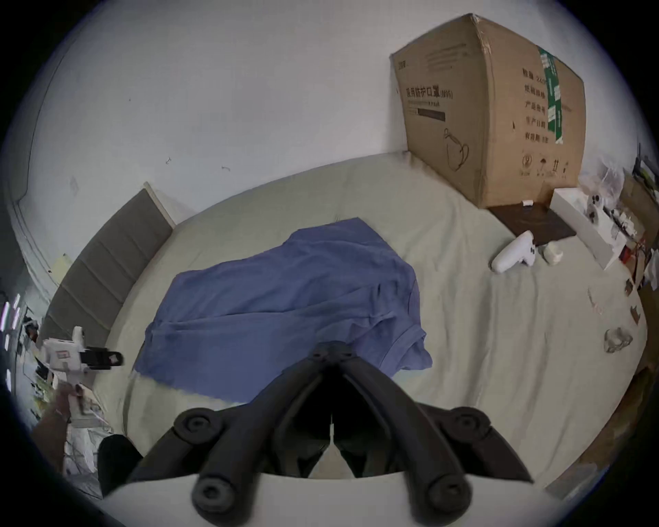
further back: the surface at [426, 174] or the surface at [490, 253]: surface at [426, 174]
the surface at [430, 324] depth (from camera) (inches): 9.8
the surface at [320, 285] depth from viewpoint (inches): 13.6
farther from viewpoint the surface at [230, 373] vs the surface at [181, 351]: surface at [181, 351]
the surface at [230, 373] ↔ the surface at [426, 174] distance (inches): 30.1
